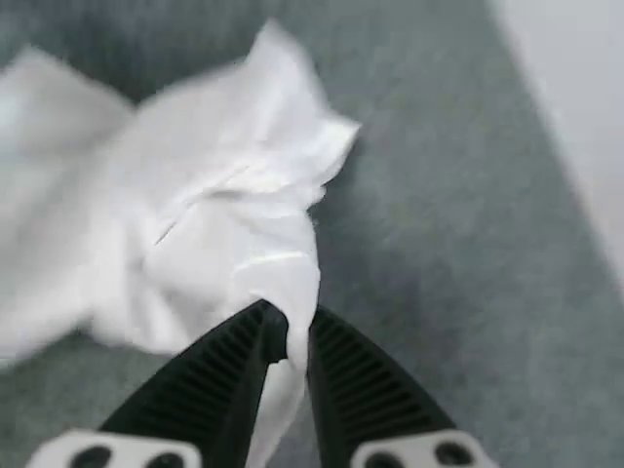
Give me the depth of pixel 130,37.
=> roughly 26.7cm
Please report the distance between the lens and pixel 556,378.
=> roughly 37.0cm
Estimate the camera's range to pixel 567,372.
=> roughly 37.4cm
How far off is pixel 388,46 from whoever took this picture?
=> roughly 32.0cm
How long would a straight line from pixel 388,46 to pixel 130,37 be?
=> roughly 17.4cm
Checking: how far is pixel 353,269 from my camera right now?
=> roughly 31.3cm
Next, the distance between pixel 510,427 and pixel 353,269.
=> roughly 18.7cm
